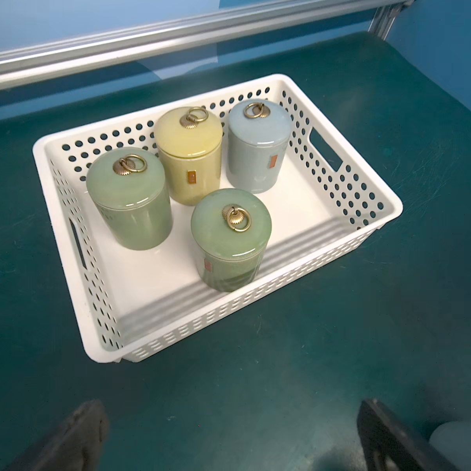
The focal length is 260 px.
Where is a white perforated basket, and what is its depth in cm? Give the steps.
Location: (391, 204)
Endpoints: (60, 256), (375, 171)
Size in pixels = sqrt((375 - 60)**2 + (256 - 171)**2) = 326 px
Physical size ~ 33.8 cm
Depth = focal length * physical size / size in pixels = 260 * 33.8 / 326 = 27.0 cm
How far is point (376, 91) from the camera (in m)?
0.505
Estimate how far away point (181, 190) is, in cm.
33.7
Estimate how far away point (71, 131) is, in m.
0.305
